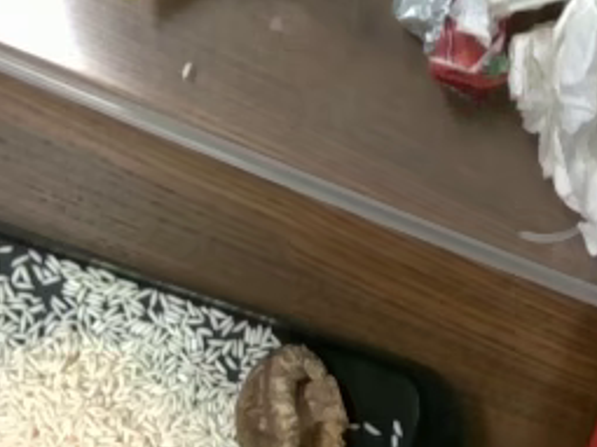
<question>What depth would a depth sensor at the camera report for point [120, 59] in inches? No need to be exact.</question>
<answer>11</answer>
<question>How far is point [120, 246] from me, looking through this camera in inches? No need to be exact.</question>
<answer>11</answer>
<question>What depth would a depth sensor at the camera report for point [263, 305] in inches? No need to be exact.</question>
<answer>11</answer>
